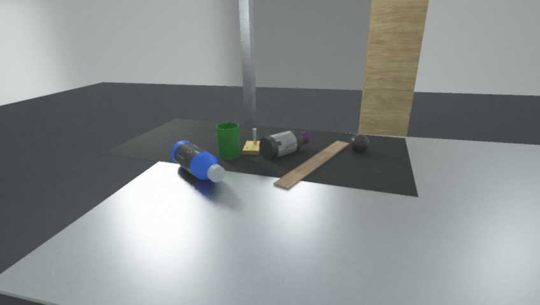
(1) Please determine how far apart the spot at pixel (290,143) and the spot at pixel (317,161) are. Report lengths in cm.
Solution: 7.0
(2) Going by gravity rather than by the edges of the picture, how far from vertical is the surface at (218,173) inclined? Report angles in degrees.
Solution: 0
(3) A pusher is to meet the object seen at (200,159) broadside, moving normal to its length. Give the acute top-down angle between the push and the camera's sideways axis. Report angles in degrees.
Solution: 40
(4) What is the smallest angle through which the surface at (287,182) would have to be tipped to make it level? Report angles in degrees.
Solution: 0
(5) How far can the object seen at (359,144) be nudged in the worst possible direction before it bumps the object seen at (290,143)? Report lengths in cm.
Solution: 9.2
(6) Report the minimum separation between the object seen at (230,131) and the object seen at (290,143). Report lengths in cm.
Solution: 4.4
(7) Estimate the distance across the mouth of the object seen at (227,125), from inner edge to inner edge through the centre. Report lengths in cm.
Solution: 4.7
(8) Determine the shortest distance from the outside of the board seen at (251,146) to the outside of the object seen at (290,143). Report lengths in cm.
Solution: 1.0
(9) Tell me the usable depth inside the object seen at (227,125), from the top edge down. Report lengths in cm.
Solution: 6.6
